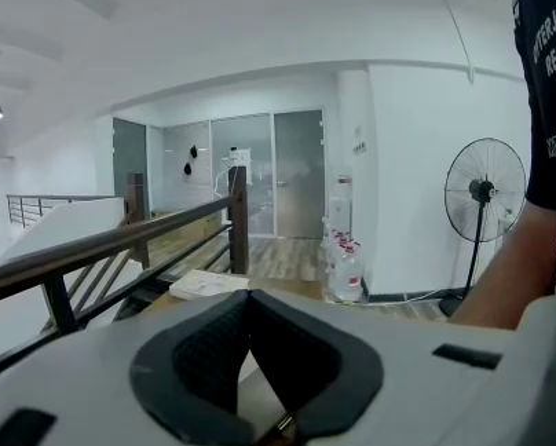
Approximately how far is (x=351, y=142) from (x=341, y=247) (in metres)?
1.467

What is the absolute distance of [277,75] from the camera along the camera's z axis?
1726 mm

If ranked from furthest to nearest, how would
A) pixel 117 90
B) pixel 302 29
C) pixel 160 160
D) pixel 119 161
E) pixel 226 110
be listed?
pixel 160 160, pixel 226 110, pixel 119 161, pixel 117 90, pixel 302 29

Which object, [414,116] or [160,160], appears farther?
[160,160]

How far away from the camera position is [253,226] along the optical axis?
4.211m

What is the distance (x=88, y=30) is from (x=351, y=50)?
13.031 ft

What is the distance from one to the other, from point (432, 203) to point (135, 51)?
3711mm

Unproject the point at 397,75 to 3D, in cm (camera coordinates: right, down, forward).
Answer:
(113.1, -127.3, 151.7)

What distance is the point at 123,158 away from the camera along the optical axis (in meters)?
3.081

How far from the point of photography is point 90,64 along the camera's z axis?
1785 millimetres

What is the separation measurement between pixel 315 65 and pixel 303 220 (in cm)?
281.8

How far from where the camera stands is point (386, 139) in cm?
168.0

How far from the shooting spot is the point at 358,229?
256.0 centimetres

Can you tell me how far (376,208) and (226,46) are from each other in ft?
7.027

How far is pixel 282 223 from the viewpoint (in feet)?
13.515

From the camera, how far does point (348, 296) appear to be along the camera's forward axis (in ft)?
6.831

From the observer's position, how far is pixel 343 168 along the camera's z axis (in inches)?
116.57

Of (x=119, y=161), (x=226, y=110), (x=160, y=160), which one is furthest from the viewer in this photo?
(x=160, y=160)

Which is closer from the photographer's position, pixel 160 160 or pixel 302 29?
pixel 302 29

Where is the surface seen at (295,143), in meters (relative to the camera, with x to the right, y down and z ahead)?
(0.348, -1.462, 3.733)

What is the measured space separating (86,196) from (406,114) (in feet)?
14.242

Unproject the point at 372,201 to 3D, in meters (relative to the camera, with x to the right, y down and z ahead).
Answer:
(0.917, -0.189, 1.988)

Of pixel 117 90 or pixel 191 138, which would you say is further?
pixel 191 138
